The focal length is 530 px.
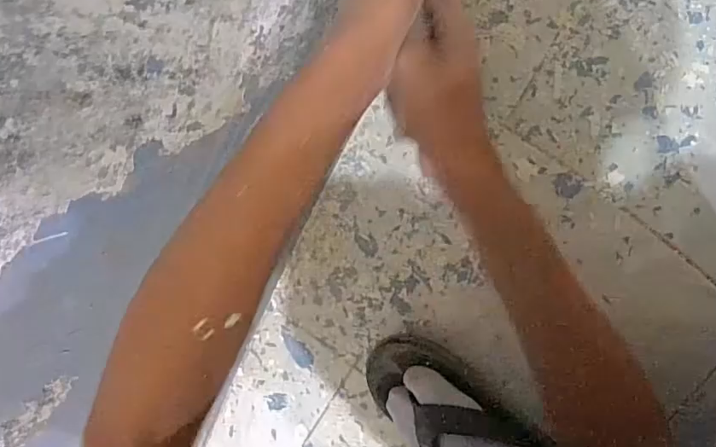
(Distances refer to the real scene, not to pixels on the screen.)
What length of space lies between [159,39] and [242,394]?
0.51 meters

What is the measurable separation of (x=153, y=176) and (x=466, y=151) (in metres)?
0.19

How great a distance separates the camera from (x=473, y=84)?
306 mm

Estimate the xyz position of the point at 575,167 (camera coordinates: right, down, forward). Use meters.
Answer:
(0.195, -0.056, 0.446)

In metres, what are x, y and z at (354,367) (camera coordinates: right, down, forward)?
(-0.003, 0.160, 0.570)

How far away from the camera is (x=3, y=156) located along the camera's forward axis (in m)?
0.20

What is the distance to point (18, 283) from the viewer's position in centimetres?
24.0

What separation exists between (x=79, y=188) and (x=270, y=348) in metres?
0.40

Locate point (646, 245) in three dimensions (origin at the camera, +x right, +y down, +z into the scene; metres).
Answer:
(0.259, 0.010, 0.425)

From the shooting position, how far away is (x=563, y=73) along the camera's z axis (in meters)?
0.43

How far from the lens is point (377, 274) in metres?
0.54

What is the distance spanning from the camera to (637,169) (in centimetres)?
42.1

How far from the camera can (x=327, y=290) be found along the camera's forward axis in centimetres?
56.8

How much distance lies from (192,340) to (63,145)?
0.12m

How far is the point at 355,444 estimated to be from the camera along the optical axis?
585mm

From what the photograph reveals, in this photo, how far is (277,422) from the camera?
2.054 feet
